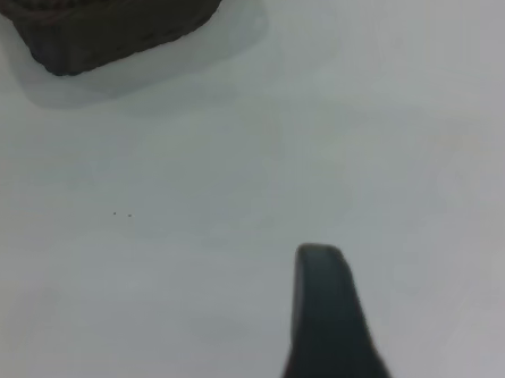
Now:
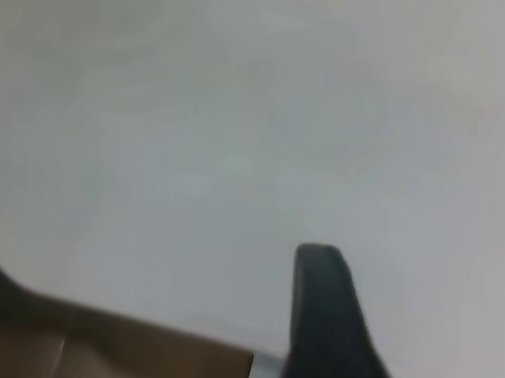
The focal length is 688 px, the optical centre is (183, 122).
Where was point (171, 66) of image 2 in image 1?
[98, 173]
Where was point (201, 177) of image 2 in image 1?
[138, 276]
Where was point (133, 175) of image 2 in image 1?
[71, 283]
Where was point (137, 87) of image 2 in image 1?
[67, 198]
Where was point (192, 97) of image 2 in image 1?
[121, 199]
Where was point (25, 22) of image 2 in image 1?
out of view
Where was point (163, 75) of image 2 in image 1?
[91, 182]
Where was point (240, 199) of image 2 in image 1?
[178, 292]
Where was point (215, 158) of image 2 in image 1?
[149, 255]
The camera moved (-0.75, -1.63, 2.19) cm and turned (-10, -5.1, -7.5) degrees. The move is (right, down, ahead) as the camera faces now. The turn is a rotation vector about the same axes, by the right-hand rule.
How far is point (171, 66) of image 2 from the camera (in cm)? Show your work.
In image 1: (98, 173)
Lens distortion: small
Without the rotation = (98, 173) rotated by (10, 5.1, 7.5) degrees = (161, 45)
Shift in y = 45 - 66 = -21 px
Pixels from centre = 45 - 122 = -77 px
Depth = (focal length * move down - pixels from centre * move ahead) / shift = (688 * (-1.63) - (-77) * 2.19) / (-21) = (-1121.44 - (-168.63)) / (-21) = -952.81 / (-21) = 45.4 cm
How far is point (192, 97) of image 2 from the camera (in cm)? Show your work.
In image 1: (121, 199)
Lens distortion: small
Without the rotation = (121, 199) rotated by (10, 5.1, 7.5) degrees = (181, 74)
Shift in y = 74 - 97 = -23 px
Pixels from centre = 74 - 122 = -48 px
Depth = (focal length * move down - pixels from centre * move ahead) / shift = (688 * (-1.63) - (-48) * 2.19) / (-23) = (-1121.44 - (-105.12)) / (-23) = -1016.32 / (-23) = 44.2 cm
